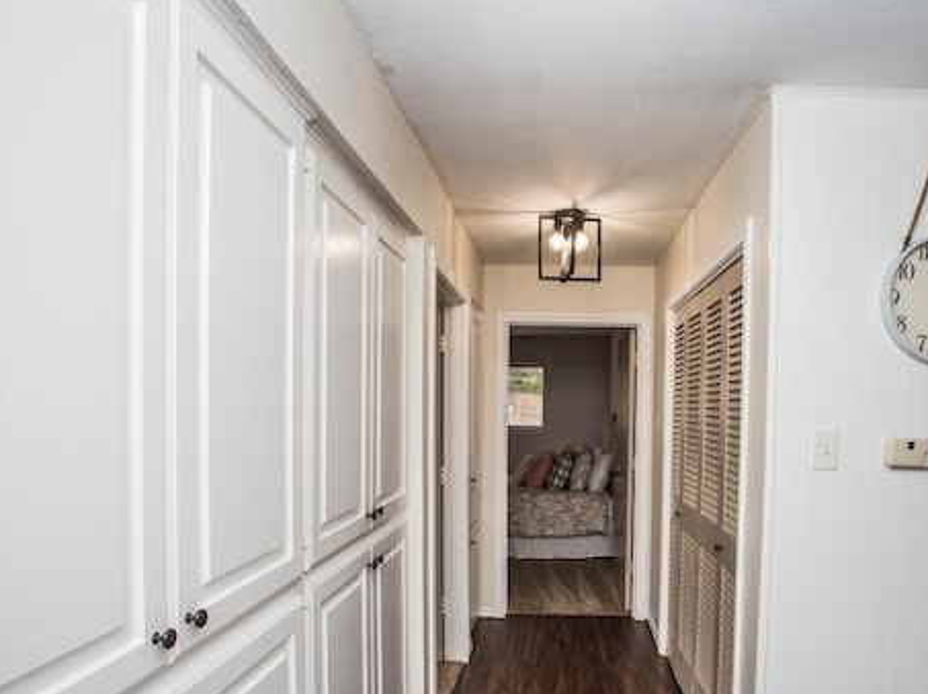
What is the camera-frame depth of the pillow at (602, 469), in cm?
569.3
